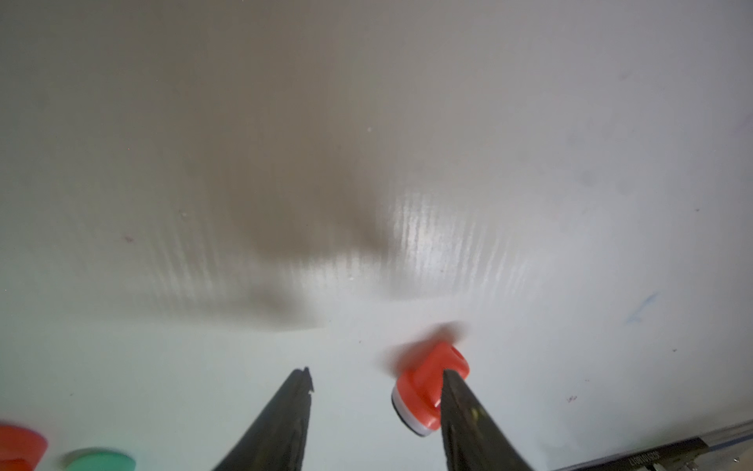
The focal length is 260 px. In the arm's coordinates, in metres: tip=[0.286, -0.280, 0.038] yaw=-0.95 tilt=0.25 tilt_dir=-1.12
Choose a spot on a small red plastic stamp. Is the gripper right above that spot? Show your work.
Small red plastic stamp: at (421, 393)
Going straight down, the gripper lands at: (362, 330)
Error right in the image ≈ 0.026 m
Error up in the image ≈ -0.034 m
Image right, in the arm's axes = (cos(yaw), sin(yaw)) = (cos(-0.95), sin(-0.95)) = (0.582, -0.813)
Image up, in the arm's axes = (-sin(yaw), cos(yaw)) = (0.813, 0.582)
Move = error right * image right + error up * image up = 0.026 * (0.582, -0.813) + (-0.034) * (0.813, 0.582) = (-0.013, -0.041) m
New position = tip + move = (0.286, -0.280) + (-0.013, -0.041) = (0.273, -0.321) m
Distance to move = sqrt((-0.013)^2 + (-0.041)^2) = 0.043 m
Lined up (within 0.02 m)? 0.043 >= 0.02, so no
